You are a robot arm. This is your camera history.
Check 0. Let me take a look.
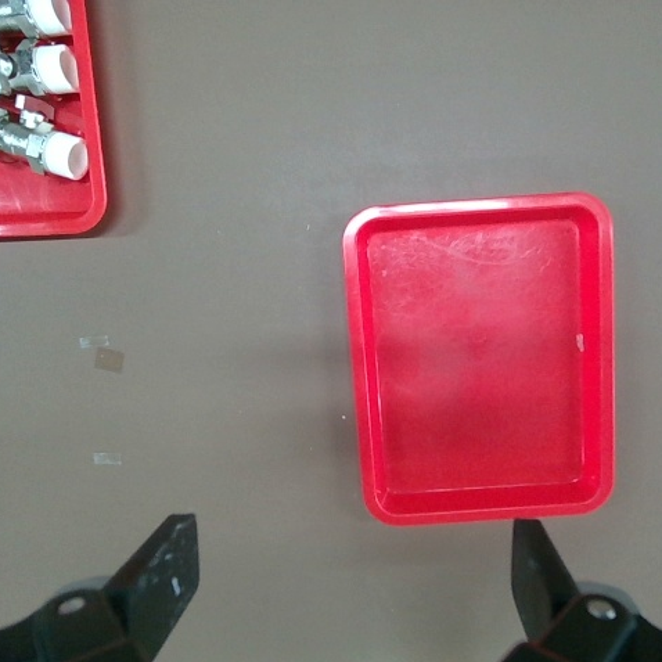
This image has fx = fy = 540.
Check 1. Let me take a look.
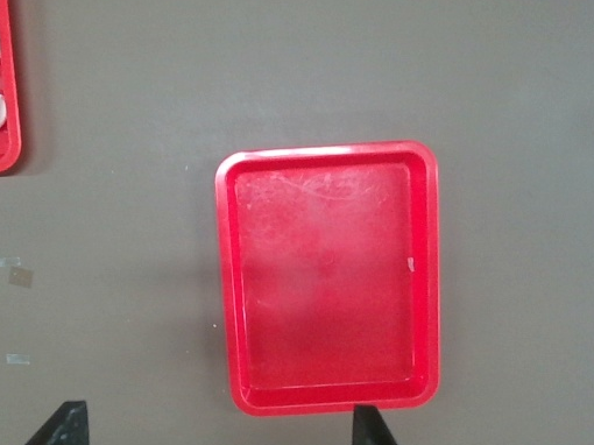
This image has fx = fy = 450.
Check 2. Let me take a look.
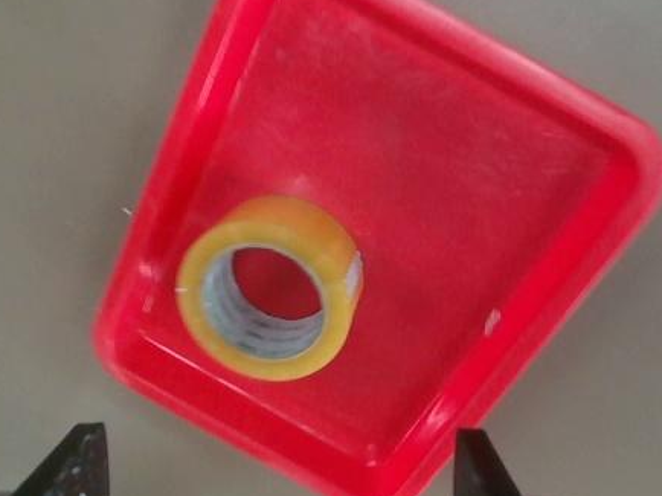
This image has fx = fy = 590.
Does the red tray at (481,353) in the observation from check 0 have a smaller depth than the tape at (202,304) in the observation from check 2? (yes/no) no
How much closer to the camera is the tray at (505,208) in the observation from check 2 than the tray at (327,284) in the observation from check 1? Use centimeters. 21.7 centimetres
